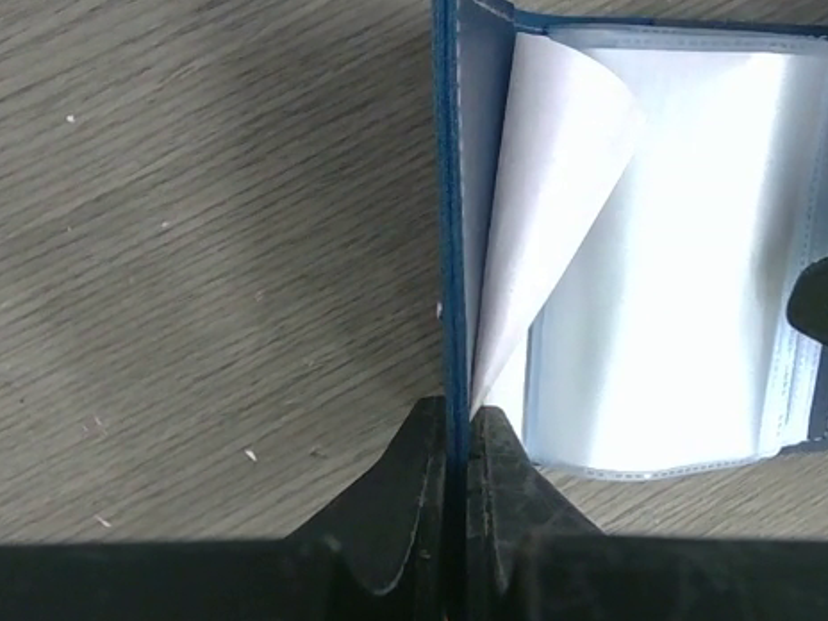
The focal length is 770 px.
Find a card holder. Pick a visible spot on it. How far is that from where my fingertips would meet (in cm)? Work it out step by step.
Where the fingertips would meet: pixel (450, 422), depth ≈ 14.9 cm
Card holder: pixel (680, 391), depth ≈ 17.7 cm
Ahead = object depth - fingertip depth = 17.7 - 14.9 = 2.8 cm
Right of the fingertips ≈ 5.2 cm
Down from the fingertips ≈ -0.4 cm
Distance = √(ahead² + right² + down²) = √(2.8² + 5.2² + (-0.4)²) = 5.9 cm
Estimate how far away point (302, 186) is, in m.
0.162
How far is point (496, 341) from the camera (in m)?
0.134
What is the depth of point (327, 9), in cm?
15.4
